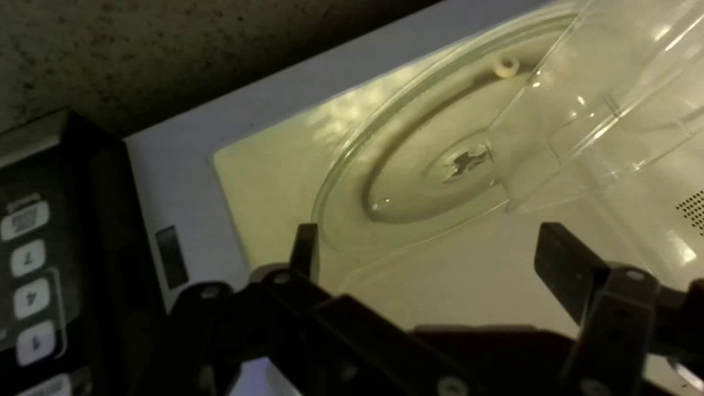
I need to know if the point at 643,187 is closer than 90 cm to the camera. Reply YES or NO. YES
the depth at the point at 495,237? 45.3 cm
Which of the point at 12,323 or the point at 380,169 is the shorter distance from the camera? The point at 12,323
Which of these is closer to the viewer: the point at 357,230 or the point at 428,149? The point at 428,149
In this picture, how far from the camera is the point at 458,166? 32.1 cm
